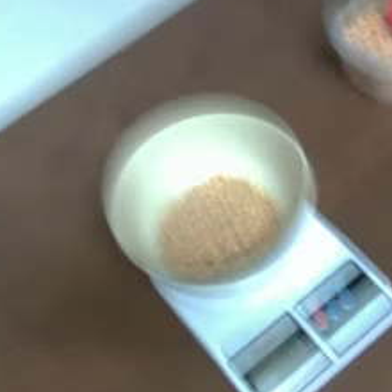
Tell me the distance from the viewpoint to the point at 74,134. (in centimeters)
67.5 centimeters.

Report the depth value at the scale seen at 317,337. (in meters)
0.485 meters.

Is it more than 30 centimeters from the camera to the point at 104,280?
Yes.

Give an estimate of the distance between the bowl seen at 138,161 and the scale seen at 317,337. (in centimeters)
21.5 centimeters.

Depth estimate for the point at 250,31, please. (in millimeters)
720 millimeters.

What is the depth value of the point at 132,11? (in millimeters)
715 millimeters.

